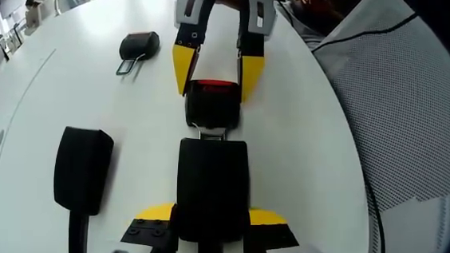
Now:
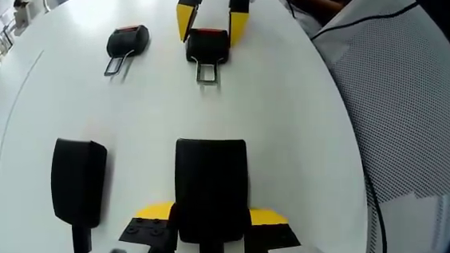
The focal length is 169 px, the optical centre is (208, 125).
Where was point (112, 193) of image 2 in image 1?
[114, 185]
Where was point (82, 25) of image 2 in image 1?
[95, 29]
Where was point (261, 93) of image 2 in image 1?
[263, 99]
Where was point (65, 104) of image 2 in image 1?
[75, 100]
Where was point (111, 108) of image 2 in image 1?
[120, 106]
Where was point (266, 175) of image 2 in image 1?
[267, 175]
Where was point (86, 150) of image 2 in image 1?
[94, 138]
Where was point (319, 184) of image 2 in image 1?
[319, 186]
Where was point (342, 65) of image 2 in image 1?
[342, 76]
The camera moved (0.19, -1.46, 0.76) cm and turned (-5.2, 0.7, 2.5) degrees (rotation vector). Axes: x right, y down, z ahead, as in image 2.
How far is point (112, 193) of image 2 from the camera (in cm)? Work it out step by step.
Same point in image 1: (114, 185)
Lens distortion: too large to triangulate
Depth ≈ 12.0 cm
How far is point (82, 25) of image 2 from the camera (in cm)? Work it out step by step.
Same point in image 1: (95, 29)
Lens distortion: too large to triangulate
Depth ≈ 23.3 cm
